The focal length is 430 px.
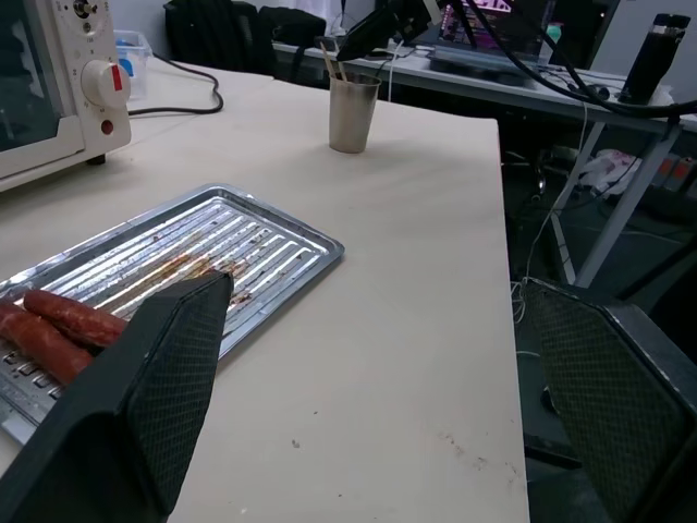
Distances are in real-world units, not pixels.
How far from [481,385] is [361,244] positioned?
6.13 inches

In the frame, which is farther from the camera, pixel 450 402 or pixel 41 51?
pixel 41 51

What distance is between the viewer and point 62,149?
358 mm

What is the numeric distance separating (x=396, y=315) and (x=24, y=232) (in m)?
0.28

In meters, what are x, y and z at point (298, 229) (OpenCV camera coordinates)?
(-0.040, -0.029, 0.353)

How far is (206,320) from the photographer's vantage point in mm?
84

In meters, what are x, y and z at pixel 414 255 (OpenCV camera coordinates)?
(0.055, -0.008, 0.356)

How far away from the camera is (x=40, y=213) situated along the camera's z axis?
342 millimetres

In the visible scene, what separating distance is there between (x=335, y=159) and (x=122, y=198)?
23.7 centimetres

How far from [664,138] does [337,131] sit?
106.2 centimetres

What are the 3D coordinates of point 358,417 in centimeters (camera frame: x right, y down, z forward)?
(0.6, 7.9, 22.1)

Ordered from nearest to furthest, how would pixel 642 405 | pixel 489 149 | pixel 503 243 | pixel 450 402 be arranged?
pixel 642 405, pixel 450 402, pixel 503 243, pixel 489 149

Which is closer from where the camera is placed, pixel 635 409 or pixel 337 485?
pixel 635 409

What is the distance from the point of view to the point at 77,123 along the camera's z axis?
14.36 inches

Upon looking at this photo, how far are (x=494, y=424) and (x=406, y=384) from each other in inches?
2.01

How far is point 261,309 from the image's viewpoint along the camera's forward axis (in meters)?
0.27

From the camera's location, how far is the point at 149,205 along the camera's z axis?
1.216 feet

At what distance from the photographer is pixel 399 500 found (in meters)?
0.19

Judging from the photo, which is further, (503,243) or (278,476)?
(503,243)

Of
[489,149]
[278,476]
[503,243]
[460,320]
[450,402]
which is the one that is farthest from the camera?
[489,149]

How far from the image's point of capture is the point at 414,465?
0.666ft

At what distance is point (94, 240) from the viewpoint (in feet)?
0.98

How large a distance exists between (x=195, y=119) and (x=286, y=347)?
1.408 ft
